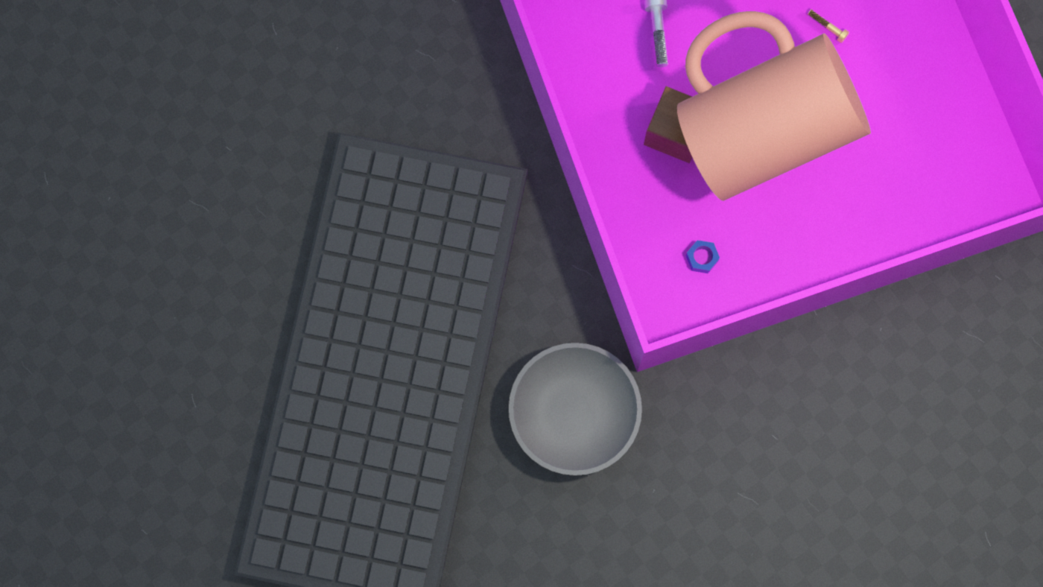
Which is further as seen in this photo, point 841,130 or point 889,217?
point 889,217

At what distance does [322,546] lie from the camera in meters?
1.053

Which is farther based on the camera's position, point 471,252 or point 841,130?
point 471,252

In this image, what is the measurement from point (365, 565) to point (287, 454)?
88 millimetres

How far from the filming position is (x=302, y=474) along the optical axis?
106.2 centimetres

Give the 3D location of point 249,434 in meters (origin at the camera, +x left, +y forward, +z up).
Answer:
(0.179, 1.085, -0.093)

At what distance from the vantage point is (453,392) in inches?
42.20

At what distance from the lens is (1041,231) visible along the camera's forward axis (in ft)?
3.633

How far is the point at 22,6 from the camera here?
114.7cm

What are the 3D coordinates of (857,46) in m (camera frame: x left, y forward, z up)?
(-0.231, 1.132, 0.170)

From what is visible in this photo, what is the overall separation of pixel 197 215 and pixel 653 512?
0.365 m

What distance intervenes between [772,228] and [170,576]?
18.01 inches

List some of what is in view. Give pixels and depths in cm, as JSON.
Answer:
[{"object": "nut", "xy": [707, 247], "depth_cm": 109.6}]

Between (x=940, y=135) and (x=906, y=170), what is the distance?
0.035 metres

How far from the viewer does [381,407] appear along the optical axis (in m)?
1.072

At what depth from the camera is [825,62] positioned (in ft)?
3.270

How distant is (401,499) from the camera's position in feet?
3.471
